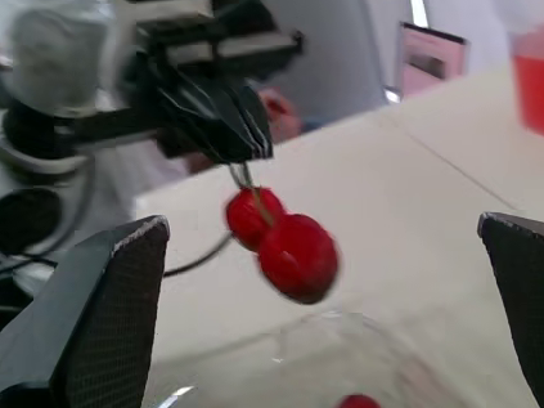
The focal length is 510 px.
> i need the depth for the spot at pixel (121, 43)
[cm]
About 23.2 cm.
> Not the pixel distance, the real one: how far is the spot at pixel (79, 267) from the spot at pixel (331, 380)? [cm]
About 31.9 cm.
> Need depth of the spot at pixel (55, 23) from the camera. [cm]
About 29.7 cm.
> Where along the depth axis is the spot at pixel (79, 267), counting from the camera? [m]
About 0.073 m.
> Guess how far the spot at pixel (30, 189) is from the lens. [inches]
About 14.3 in.
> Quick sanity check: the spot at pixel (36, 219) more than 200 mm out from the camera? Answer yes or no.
Yes.
